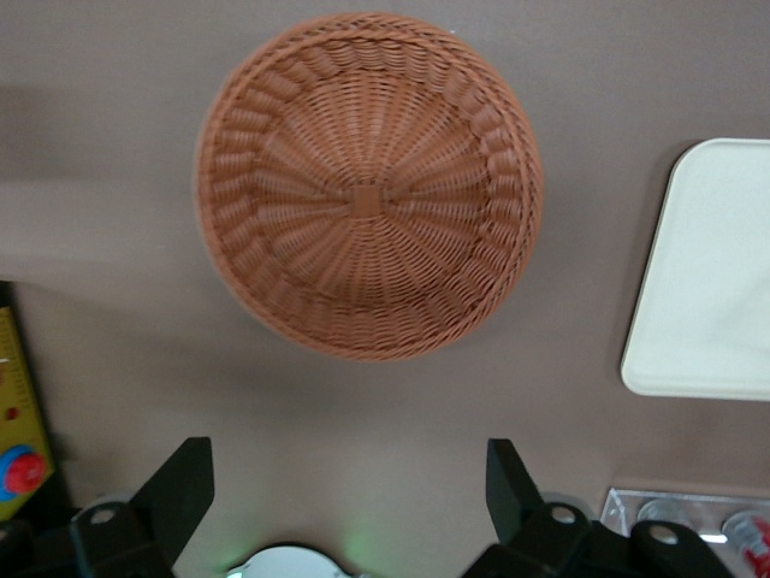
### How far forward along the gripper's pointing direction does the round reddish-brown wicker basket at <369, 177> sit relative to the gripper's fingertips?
Around 0.288m forward.

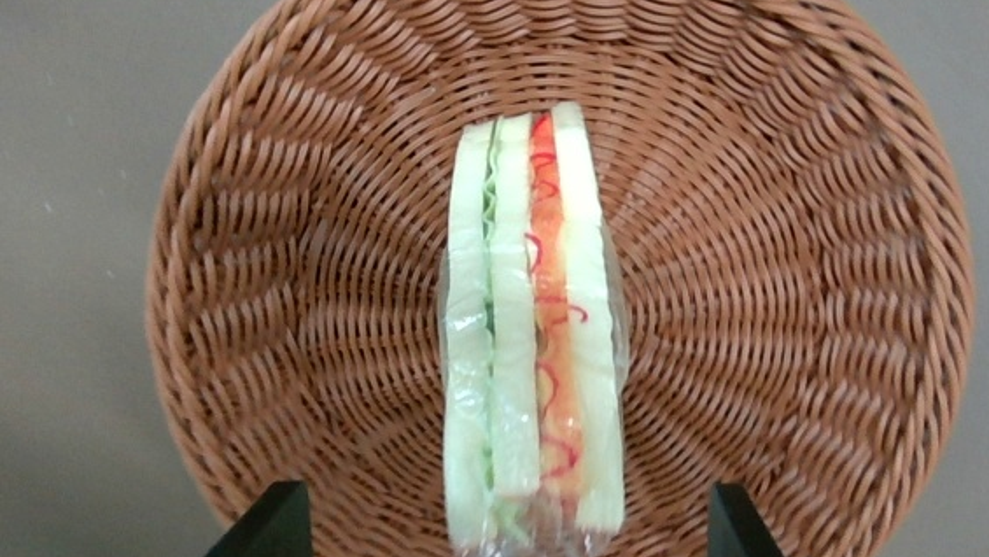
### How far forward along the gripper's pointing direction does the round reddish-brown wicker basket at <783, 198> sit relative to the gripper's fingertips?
Around 0.123m forward.

